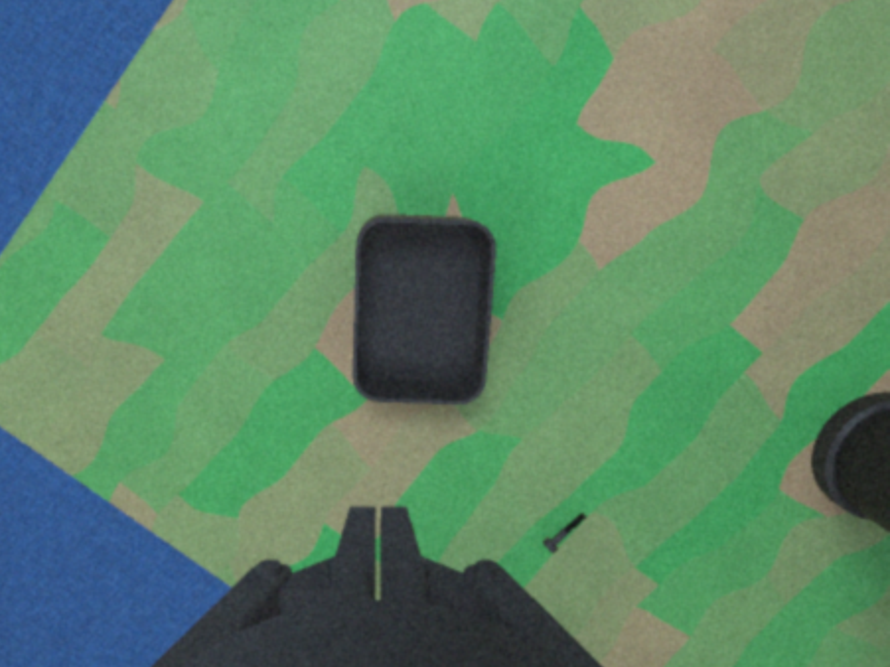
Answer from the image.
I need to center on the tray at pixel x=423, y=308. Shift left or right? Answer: right
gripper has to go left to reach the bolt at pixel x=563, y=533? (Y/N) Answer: N
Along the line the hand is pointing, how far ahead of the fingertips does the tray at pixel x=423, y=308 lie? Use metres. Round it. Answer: 0.32 metres
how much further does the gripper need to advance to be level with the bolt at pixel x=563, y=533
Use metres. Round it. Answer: 0.32 metres
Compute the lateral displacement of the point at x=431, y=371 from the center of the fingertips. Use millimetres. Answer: 36 millimetres right
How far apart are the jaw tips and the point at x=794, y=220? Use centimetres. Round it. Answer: 43 centimetres
